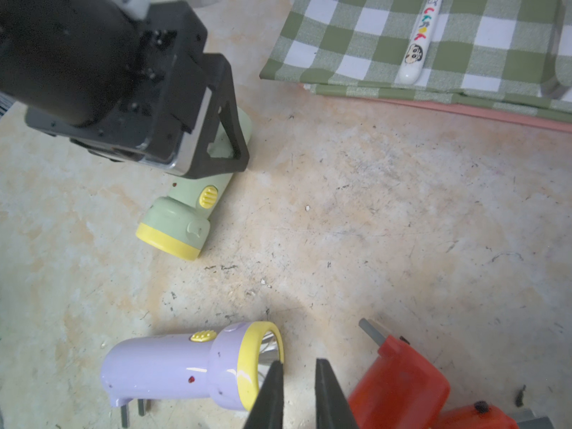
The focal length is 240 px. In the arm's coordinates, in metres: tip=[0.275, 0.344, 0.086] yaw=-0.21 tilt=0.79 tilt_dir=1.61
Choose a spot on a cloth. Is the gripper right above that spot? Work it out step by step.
Cloth: pixel (339, 49)
Spot straight below the gripper: (328, 342)
Offset right in the image ≈ 0.018 m
Offset up in the image ≈ 0.213 m
Image right, in the arm's axes = (cos(yaw), sin(yaw)) = (cos(-0.21), sin(-0.21)) = (0.978, -0.208)
Image up, in the arm's axes = (-sin(yaw), cos(yaw)) = (0.208, 0.978)
Move = offset right × image right + offset up × image up = 0.018 × (0.978, -0.208) + 0.213 × (0.208, 0.978) = (0.062, 0.205) m
Goal = tip + move = (0.275, 0.344) + (0.062, 0.205) = (0.337, 0.549) m
Length of the move = √(0.062² + 0.205²) = 0.214 m
Lined up (within 0.02 m)? 0.214 ≥ 0.02, so no
